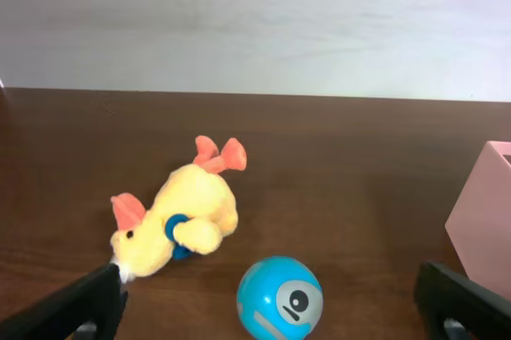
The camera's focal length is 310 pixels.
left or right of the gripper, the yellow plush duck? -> left
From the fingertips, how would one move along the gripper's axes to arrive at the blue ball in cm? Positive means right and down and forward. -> (+0.4, +7.8, +6.7)
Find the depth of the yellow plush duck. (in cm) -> 25.9
